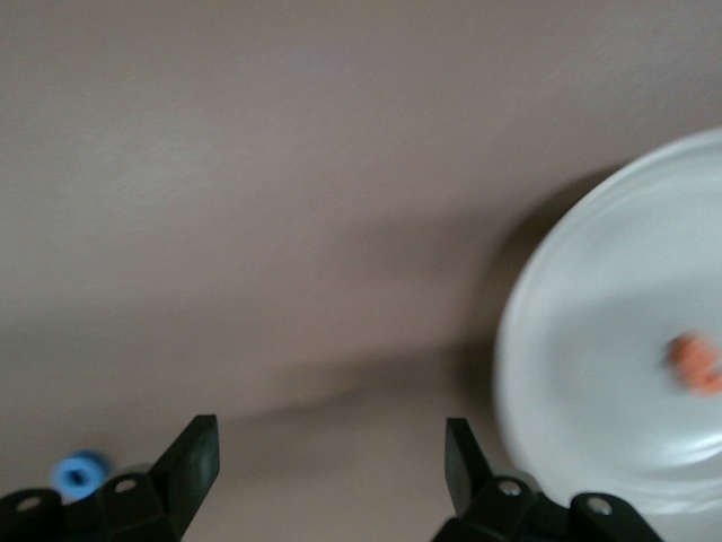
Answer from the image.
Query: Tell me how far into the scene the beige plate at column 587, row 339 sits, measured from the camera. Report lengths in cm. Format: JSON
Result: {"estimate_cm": 21.2}
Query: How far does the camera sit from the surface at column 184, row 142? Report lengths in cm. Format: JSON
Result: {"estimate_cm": 20.6}
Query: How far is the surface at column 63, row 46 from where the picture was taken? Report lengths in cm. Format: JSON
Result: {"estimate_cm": 20.1}
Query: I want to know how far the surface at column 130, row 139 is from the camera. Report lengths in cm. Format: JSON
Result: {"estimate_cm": 20.7}
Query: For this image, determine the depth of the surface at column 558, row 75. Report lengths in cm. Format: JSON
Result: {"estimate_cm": 19.5}
